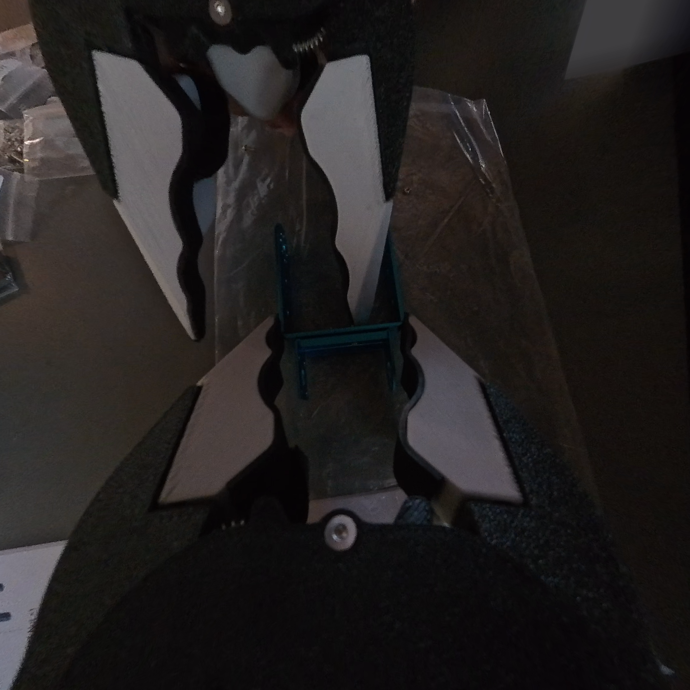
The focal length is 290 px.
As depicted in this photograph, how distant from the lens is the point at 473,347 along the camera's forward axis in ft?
0.500

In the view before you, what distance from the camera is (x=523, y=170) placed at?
0.582 feet

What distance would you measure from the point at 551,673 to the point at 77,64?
0.559ft

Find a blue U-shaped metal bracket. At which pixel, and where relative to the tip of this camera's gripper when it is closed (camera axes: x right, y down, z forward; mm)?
(343, 332), offset (-1, 9, -23)

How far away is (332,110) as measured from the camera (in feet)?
0.303

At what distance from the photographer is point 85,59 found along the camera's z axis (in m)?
0.085

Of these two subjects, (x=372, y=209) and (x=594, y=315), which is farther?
(x=594, y=315)

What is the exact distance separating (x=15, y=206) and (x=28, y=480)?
15.7 cm

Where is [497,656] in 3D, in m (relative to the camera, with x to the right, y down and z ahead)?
(0.021, 0.042, 0.039)

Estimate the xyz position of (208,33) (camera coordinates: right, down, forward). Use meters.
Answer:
(-0.041, -0.093, 0.087)

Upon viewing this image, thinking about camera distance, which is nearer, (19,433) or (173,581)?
(173,581)

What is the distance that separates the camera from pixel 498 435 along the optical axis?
7.4 centimetres

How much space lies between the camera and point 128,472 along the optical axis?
65 millimetres

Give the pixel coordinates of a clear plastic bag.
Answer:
[467, 224]

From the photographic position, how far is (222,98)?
117 mm

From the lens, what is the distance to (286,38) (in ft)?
0.281

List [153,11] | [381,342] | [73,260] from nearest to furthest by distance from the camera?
[153,11] < [381,342] < [73,260]

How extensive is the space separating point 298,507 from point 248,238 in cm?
14.6

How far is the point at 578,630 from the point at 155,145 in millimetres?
153
